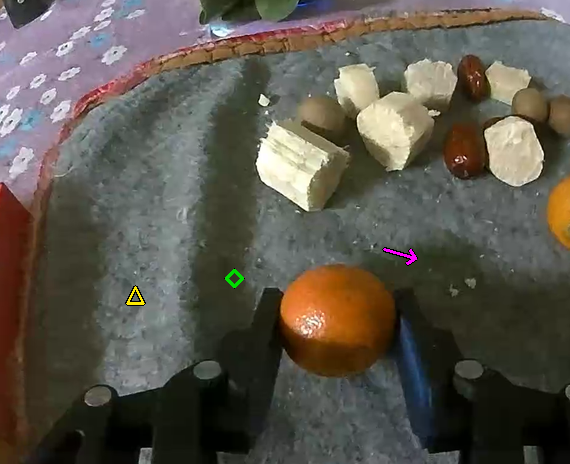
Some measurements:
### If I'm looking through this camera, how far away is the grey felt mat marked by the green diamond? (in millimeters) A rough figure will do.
136 mm.

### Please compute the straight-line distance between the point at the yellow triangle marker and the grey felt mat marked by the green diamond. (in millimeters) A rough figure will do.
40 mm.

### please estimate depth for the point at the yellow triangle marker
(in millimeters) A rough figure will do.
135 mm.

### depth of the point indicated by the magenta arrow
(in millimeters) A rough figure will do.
133 mm.

